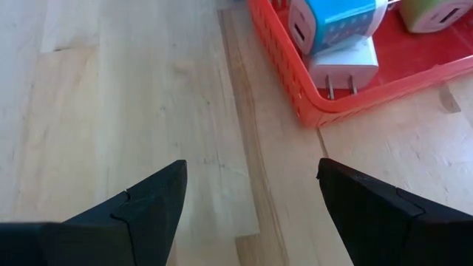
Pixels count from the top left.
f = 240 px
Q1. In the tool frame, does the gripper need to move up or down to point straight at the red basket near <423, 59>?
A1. up

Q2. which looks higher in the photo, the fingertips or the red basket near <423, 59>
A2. the red basket near <423, 59>

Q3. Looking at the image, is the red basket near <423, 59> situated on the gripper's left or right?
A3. right

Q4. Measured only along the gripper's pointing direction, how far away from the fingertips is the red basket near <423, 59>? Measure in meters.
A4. 0.063 meters

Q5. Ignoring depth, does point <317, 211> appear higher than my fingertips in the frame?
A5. no

